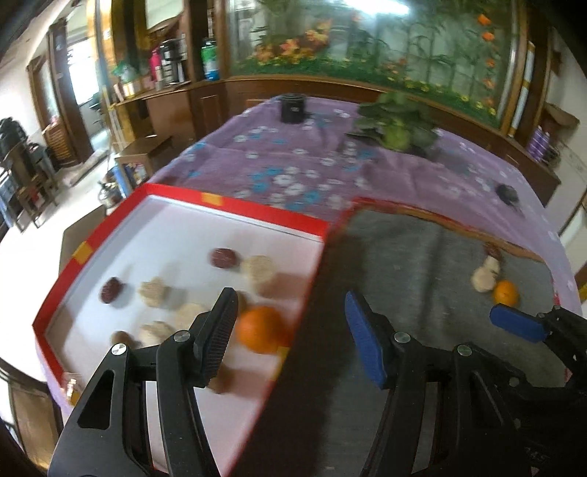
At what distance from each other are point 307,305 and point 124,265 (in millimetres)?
203

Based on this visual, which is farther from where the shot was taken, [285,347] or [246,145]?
[246,145]

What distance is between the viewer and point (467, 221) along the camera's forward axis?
25.2 centimetres

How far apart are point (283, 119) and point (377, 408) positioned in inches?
20.49

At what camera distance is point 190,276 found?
197mm

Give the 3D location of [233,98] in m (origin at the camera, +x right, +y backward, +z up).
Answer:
(-0.366, -1.210, 0.899)

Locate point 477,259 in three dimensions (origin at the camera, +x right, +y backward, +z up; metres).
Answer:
(0.231, -0.209, -0.024)

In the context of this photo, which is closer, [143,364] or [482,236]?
[143,364]

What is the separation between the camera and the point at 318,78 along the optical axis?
1.025 m

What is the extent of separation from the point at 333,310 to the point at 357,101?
124.0 cm

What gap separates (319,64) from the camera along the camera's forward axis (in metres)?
1.001

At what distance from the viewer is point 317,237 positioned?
22.6cm

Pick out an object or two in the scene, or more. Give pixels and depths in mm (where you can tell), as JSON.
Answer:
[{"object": "leafy plant", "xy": [398, 127], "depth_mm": 339}, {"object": "purple flowered cloth", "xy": [301, 173], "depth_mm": 320}, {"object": "red-rimmed white tray", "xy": [235, 206], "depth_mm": 241}, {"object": "date", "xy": [493, 250]}, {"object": "grey mat", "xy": [415, 264], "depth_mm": 205}, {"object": "black cup", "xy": [292, 108], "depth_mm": 431}]

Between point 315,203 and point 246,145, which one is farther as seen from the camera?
point 246,145

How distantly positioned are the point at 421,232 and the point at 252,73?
4.540ft

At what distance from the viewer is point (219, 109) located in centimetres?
125.3

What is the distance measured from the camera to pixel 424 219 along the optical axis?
0.798ft

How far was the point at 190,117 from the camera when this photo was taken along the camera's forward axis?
1.197m
